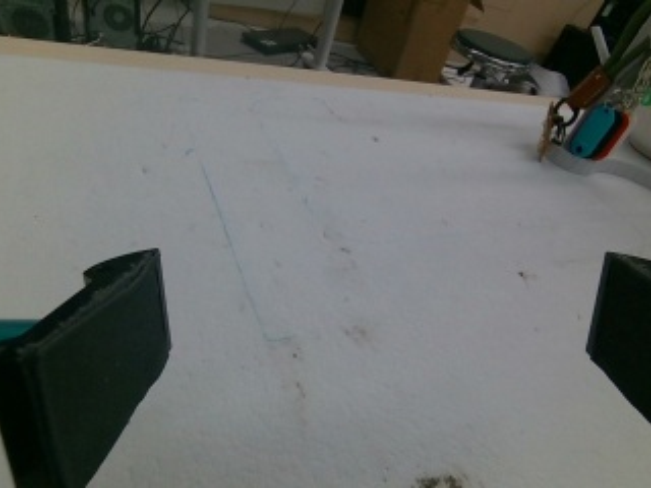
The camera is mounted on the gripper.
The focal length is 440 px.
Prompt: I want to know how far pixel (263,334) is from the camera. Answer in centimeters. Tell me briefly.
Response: The camera is 19.3 centimetres from pixel (263,334).

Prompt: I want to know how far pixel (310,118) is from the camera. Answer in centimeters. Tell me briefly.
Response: The camera is 35.2 centimetres from pixel (310,118).

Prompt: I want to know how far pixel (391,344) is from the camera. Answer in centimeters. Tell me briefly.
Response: The camera is 20.7 centimetres from pixel (391,344).

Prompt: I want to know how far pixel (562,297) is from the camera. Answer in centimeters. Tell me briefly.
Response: The camera is 26.7 centimetres from pixel (562,297).

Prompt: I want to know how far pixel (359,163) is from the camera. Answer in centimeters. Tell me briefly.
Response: The camera is 32.0 centimetres from pixel (359,163).

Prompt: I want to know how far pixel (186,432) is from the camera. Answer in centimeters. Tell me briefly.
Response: The camera is 15.5 centimetres from pixel (186,432).

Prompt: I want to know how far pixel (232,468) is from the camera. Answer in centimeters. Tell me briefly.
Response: Around 15.0 centimetres.

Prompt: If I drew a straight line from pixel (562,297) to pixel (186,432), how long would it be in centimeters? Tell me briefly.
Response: It's about 22.6 centimetres.

